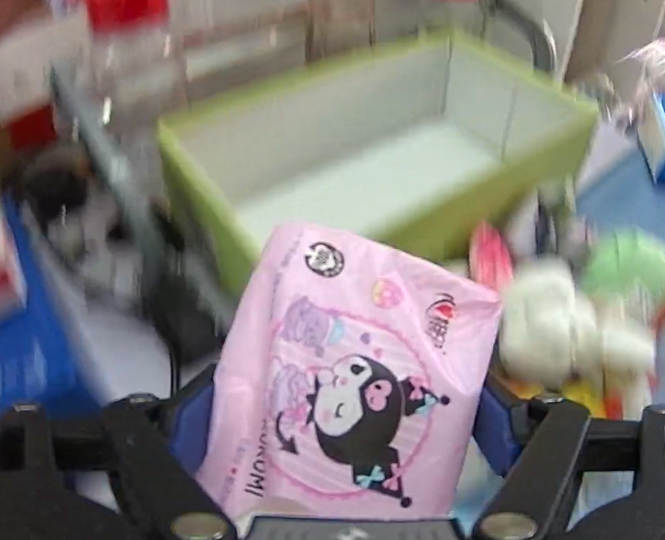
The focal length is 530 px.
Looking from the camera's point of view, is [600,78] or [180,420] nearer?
[180,420]

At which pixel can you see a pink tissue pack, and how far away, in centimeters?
[353, 363], 12.2 centimeters

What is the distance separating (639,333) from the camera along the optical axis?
24.1 centimetres

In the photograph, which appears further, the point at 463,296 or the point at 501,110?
the point at 501,110

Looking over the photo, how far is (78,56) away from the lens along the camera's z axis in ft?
1.168

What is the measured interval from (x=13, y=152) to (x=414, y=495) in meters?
0.437

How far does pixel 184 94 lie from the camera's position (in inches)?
13.28

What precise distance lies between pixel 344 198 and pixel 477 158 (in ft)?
0.427

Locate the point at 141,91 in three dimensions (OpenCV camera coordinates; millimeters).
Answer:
(-125, -113, 312)

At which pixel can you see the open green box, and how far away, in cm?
(212, 199), 27.2 cm

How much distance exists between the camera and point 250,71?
0.415 m

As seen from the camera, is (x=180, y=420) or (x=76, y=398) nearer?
(x=180, y=420)

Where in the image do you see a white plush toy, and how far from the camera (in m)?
(559, 320), 0.263 m

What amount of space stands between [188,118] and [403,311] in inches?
9.93

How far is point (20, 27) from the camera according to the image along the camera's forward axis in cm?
30.9

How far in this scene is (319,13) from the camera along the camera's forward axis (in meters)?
0.387

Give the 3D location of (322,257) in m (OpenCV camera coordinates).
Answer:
(-0.002, -0.003, 0.127)

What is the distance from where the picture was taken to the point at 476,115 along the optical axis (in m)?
0.444

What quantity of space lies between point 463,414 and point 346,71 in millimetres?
320

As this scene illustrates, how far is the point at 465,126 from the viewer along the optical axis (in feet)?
1.505
